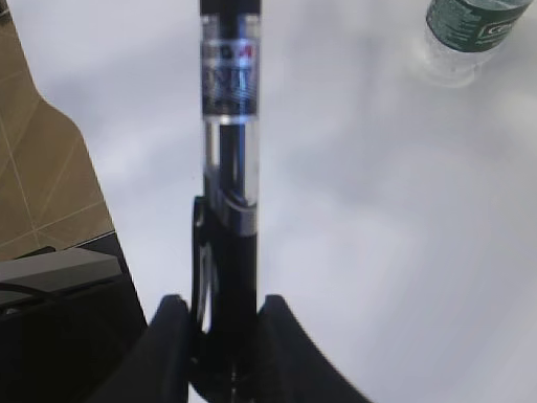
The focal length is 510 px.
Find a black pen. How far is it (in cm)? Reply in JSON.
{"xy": [232, 128], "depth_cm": 9.5}
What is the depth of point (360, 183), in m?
0.391
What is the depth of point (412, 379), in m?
0.356
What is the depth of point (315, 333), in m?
0.373
